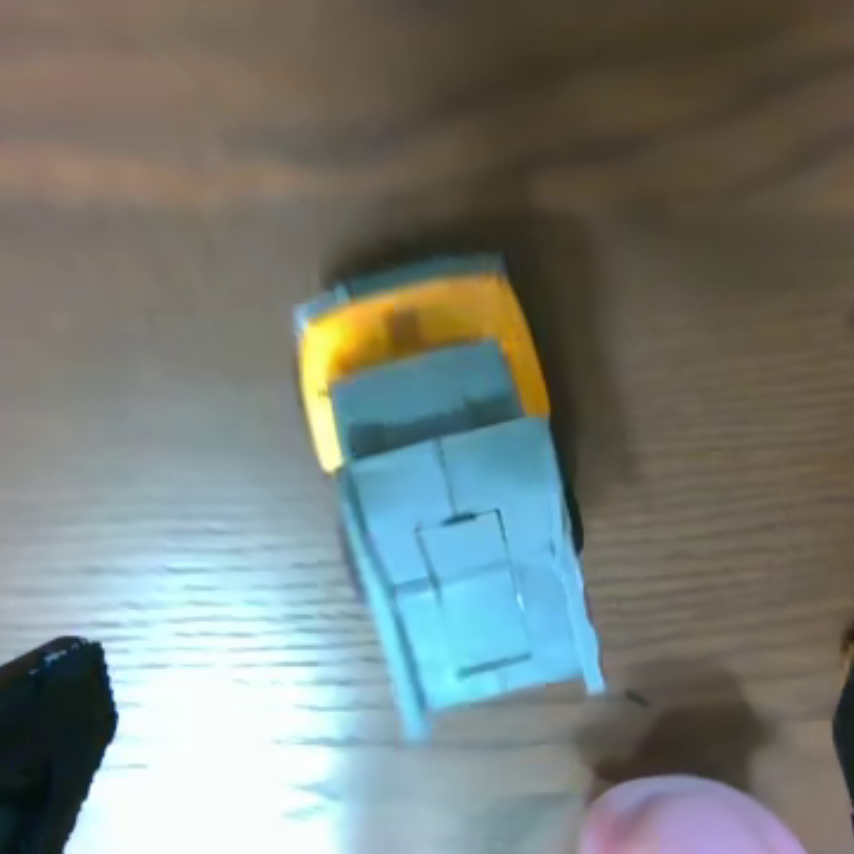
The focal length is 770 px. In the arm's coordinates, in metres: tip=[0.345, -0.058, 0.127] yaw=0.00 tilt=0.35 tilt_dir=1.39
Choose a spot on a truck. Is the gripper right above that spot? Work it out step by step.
Truck: at (442, 487)
Going straight down, the gripper lands at: (442, 567)
Offset right in the image ≈ 0.000 m
Offset up in the image ≈ 0.017 m
Image right, in the arm's axes = (cos(yaw), sin(yaw)) = (cos(0.00), sin(0.00)) = (1.000, 0.000)
Image up, in the arm's axes = (-sin(yaw), cos(yaw)) = (0.000, 1.000)
Move = offset right · image right + offset up · image up = 0.000 · (1.000, 0.000) + 0.017 · (0.000, 1.000) = (0.000, 0.017) m
Goal = tip + move = (0.345, -0.058) + (0.000, 0.017) = (0.345, -0.041) m
Length of the move = √(0.000² + 0.017²) = 0.017 m
Lined up (within 0.02 m)? 0.017 < 0.02, so yes
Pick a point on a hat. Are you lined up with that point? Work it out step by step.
Hat: at (684, 819)
Going straight down, the gripper lands at: (442, 567)
Offset right in the image ≈ 0.077 m
Offset up in the image ≈ -0.096 m
Image right, in the arm's axes = (cos(yaw), sin(yaw)) = (cos(0.00), sin(0.00)) = (1.000, 0.000)
Image up, in the arm's axes = (-sin(yaw), cos(yaw)) = (0.000, 1.000)
Move = offset right · image right + offset up · image up = 0.077 · (1.000, 0.000) + (-0.096) · (0.000, 1.000) = (0.077, -0.096) m
Goal = tip + move = (0.345, -0.058) + (0.077, -0.096) = (0.422, -0.154) m
Length of the move = √(0.077² + (-0.096)²) = 0.123 m
Lined up (within 0.02 m)? 0.123 ≥ 0.02, so no
